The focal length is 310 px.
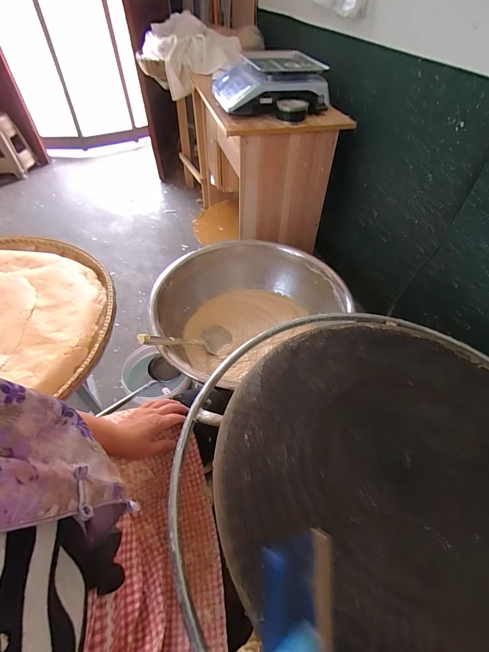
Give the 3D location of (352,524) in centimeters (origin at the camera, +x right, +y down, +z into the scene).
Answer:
(14.6, 27.0, 41.4)

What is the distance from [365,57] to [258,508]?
1365mm

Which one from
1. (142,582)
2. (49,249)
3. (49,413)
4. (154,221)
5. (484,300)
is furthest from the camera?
(154,221)

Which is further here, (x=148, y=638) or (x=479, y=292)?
(x=479, y=292)

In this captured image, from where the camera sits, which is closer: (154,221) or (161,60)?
(161,60)

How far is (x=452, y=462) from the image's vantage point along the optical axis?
464 millimetres

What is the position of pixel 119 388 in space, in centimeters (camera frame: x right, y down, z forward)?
(-49.2, 24.7, 122.1)

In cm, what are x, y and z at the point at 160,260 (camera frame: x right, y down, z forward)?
(-47.2, -37.1, 175.6)

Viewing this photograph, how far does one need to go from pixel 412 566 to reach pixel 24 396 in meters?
0.48

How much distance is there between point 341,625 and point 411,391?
1.145ft

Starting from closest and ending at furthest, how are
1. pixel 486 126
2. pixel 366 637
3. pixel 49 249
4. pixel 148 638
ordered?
pixel 366 637
pixel 148 638
pixel 486 126
pixel 49 249

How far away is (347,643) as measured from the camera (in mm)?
339

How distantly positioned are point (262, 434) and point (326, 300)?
667 millimetres

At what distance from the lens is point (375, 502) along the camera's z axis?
0.43 metres

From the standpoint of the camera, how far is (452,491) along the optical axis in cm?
43.8

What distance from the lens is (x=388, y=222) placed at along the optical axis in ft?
3.84

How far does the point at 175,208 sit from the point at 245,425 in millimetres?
1984

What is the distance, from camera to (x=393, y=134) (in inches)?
40.10

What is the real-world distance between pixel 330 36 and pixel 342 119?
500mm

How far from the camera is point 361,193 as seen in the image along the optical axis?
127.9cm

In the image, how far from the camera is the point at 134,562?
0.45 metres

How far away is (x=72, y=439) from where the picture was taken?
12.03 inches

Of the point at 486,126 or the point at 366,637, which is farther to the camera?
the point at 486,126
